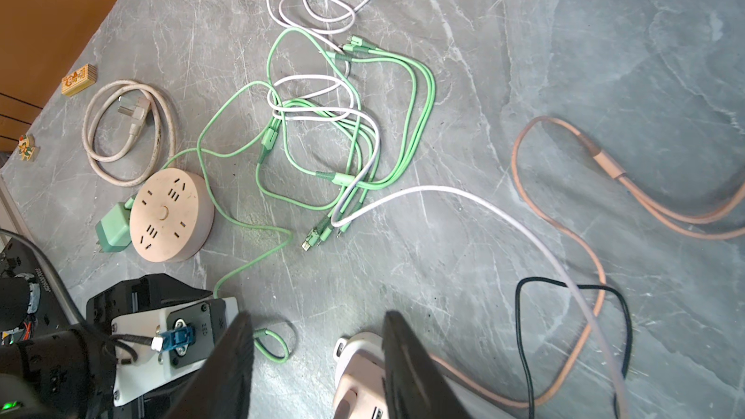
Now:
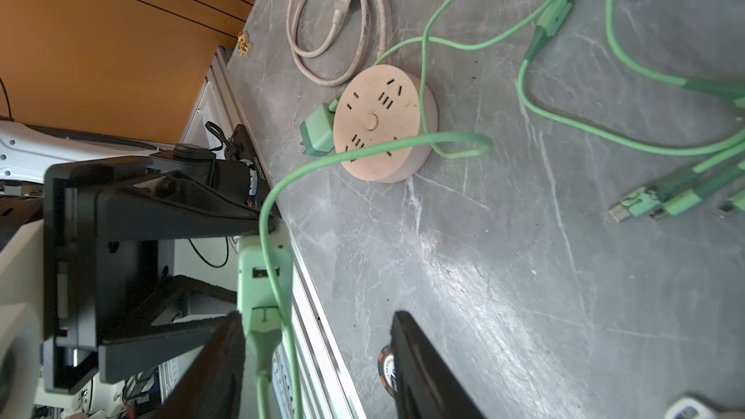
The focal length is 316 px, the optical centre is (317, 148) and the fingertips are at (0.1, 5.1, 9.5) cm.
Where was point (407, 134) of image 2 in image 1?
[190, 219]
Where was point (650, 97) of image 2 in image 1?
[311, 181]
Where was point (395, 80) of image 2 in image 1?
[180, 179]
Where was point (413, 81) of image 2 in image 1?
[193, 179]
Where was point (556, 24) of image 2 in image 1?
[270, 142]
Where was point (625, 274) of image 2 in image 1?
[313, 280]
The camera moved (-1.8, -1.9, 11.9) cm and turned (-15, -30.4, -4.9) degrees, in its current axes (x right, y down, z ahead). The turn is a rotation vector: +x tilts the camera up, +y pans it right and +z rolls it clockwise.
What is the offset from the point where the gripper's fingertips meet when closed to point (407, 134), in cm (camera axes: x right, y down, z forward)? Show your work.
Same point in image 1: (190, 219)
Lens distortion: small
With the camera's turn undone = (190, 219) rotated by (15, 30.4, 4.9) degrees = (364, 128)
Parallax in x = 364 − 407 = -43 px
Pixels from centre = 364 − 317 = 47 px
Depth = (focal length × move right − pixels from centre × move ahead) / parallax = (316 × (-1.8) − 47 × 11.9) / (-43) = (-568.8 − 559.3) / (-43) = -1128.1 / (-43) = 26.2 cm
Right of the camera = (x − centre x) × depth / focal length = (407 − 317) × 26.2 / 316 = 7.5 cm
Down from the camera = (y − centre y) × depth / focal length = (134 − 148) × 26.2 / 316 = -1.2 cm
From the fingertips = (right, down, depth) − fingertips = (7.5, -1.2, 26.2) − (0.1, 5.1, 9.5) = (7.4, -6.3, 16.7) cm
Between the fingers? no
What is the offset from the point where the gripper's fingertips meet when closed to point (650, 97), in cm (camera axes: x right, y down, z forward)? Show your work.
Same point in image 1: (311, 181)
Lens distortion: small
With the camera's turn undone = (311, 181) rotated by (15, 30.4, 4.9) degrees = (496, 102)
Parallax in x = 496 − 650 = -154 px
Pixels from centre = 496 − 317 = 179 px
Depth = (focal length × move right − pixels from centre × move ahead) / parallax = (316 × (-1.8) − 179 × 11.9) / (-154) = (-568.8 − 2130.1) / (-154) = -2698.9 / (-154) = 17.5 cm
Right of the camera ≈ 18.5 cm
Down from the camera ≈ -2.6 cm
From the fingertips = (right, down, depth) − fingertips = (18.5, -2.6, 17.5) − (0.1, 5.1, 9.5) = (18.4, -7.7, 8.0) cm
Between the fingers? no
